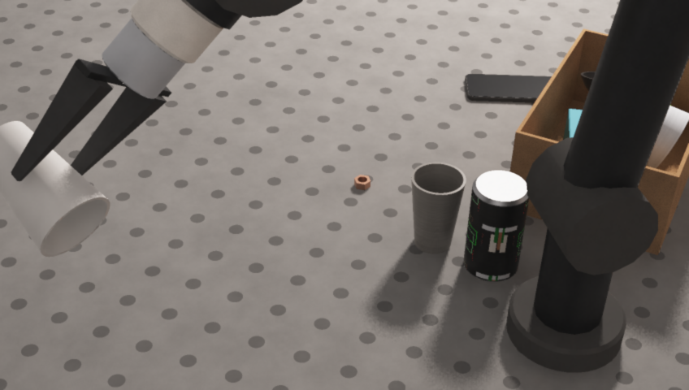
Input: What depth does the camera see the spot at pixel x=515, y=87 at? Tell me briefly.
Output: Roughly 157.1 cm from the viewpoint.
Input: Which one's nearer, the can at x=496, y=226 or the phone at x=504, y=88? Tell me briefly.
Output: It's the can.
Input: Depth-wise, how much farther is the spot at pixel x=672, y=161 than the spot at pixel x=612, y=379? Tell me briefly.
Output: 31.9 cm more distance.
